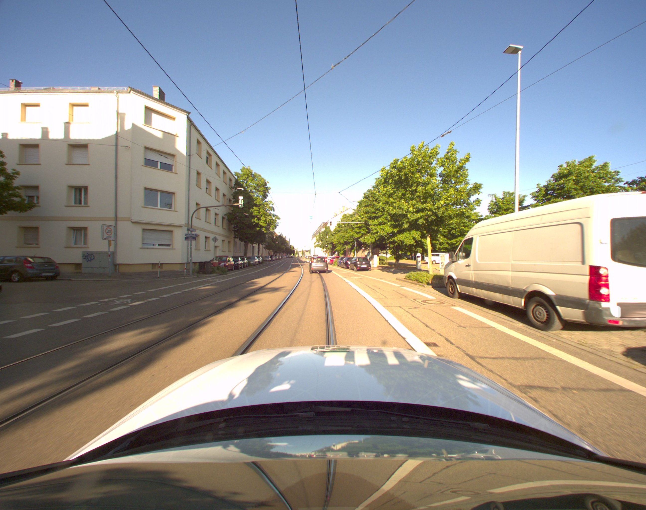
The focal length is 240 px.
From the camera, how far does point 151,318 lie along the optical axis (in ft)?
19.1

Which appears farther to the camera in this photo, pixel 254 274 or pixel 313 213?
pixel 313 213

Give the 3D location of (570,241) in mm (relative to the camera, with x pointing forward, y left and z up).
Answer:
(4447, -4464, 224)

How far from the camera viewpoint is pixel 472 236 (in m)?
7.50

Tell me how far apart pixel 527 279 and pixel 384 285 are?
729 centimetres

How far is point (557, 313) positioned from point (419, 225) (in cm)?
1045

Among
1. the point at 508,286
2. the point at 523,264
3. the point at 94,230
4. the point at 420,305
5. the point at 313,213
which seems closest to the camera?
the point at 523,264

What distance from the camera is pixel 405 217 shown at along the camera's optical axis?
12.4 m

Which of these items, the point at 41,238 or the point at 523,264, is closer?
the point at 523,264

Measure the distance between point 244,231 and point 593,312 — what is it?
32.8 meters

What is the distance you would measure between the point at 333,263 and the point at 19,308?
35311 millimetres

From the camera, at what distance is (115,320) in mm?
5560

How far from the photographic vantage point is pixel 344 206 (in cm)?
7254

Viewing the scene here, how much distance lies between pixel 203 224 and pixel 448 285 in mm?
24964

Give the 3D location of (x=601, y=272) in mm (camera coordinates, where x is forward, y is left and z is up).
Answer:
(3951, -4477, -298)

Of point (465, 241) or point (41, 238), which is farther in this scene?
point (41, 238)

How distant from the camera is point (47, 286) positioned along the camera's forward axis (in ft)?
36.5

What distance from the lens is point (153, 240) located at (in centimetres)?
1978

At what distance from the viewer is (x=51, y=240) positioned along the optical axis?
1857 centimetres

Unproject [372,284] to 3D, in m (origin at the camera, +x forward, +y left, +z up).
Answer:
(12.77, -2.36, -1.58)

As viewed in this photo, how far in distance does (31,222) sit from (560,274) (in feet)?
101

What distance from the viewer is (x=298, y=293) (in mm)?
9720

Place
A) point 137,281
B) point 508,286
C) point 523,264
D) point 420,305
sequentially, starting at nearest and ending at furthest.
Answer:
point 523,264, point 508,286, point 420,305, point 137,281
